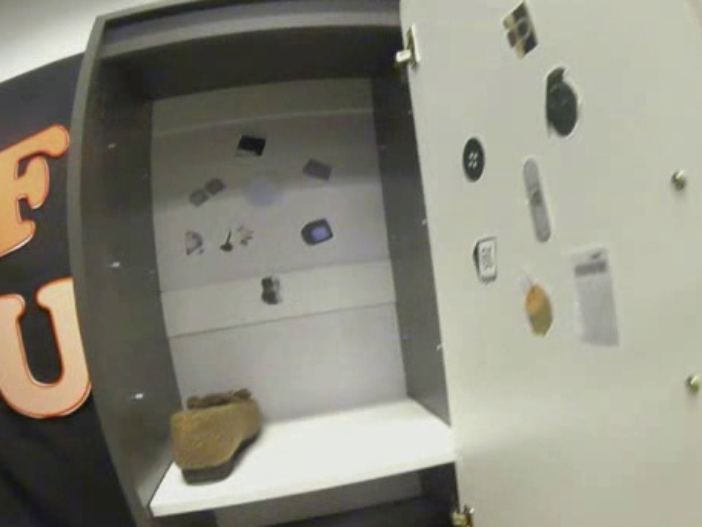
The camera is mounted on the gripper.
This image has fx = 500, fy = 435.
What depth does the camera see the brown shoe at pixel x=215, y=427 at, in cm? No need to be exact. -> 47 cm from the camera.
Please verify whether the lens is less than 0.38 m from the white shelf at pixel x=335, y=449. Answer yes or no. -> No
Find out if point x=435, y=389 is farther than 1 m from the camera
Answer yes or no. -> No
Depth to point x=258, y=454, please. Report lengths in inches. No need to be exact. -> I'd say 21 in.
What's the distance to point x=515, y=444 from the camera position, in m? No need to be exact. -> 0.33 m from the camera.
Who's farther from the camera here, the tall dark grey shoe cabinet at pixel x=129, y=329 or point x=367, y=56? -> Looks like point x=367, y=56.
